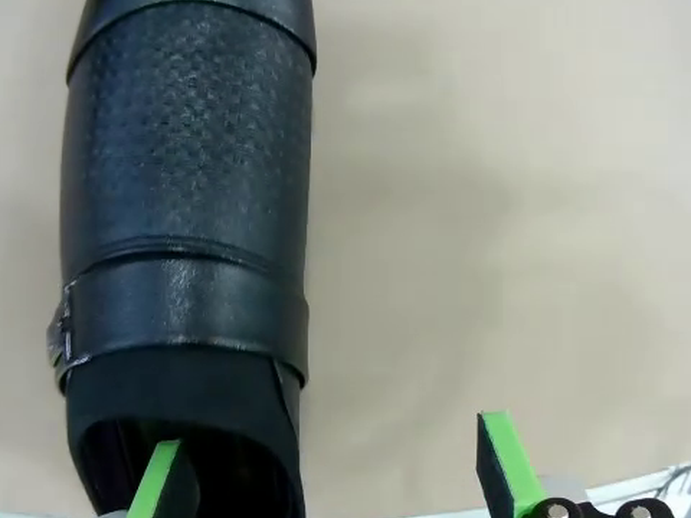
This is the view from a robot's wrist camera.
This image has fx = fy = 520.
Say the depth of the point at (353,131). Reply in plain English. Looking through the camera, the point at (353,131) is about 19.5 centimeters away.
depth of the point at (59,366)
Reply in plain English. The camera's distance to the point at (59,366) comes out to 12.6 centimeters.
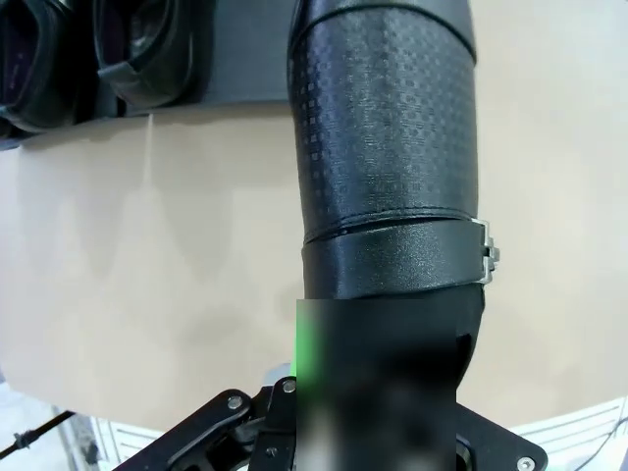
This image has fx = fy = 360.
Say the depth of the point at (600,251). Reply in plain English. Looking through the camera, the point at (600,251) is about 32.0 centimeters away.
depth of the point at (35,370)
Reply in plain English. The camera's distance to the point at (35,370) comes out to 36.1 centimeters.
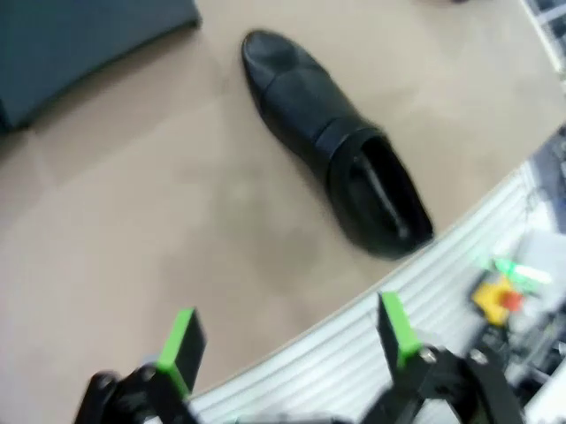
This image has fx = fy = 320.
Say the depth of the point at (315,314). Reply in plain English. Looking through the camera, the point at (315,314) is about 35.2 centimeters away.
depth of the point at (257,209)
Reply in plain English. The camera's distance to the point at (257,209) comes out to 33.2 centimeters.
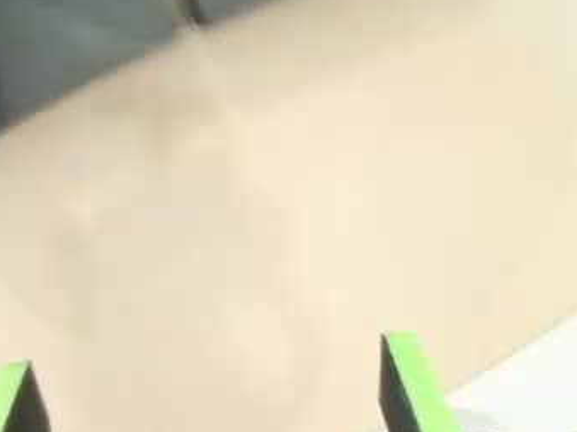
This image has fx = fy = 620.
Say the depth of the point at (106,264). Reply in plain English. Looking through the camera, the point at (106,264) is about 44.1 centimeters away.
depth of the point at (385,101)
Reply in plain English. The camera's distance to the point at (385,101) comes out to 45.5 centimeters.
